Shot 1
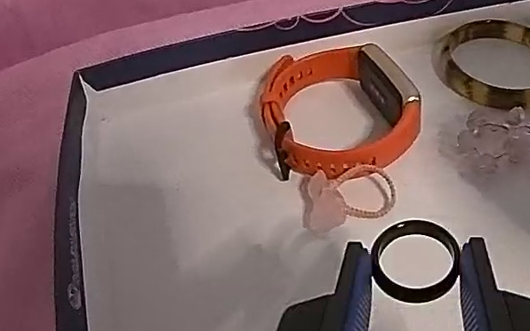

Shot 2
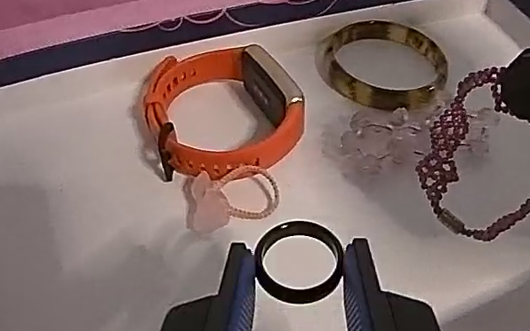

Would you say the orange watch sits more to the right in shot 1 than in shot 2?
yes
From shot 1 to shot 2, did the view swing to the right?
yes
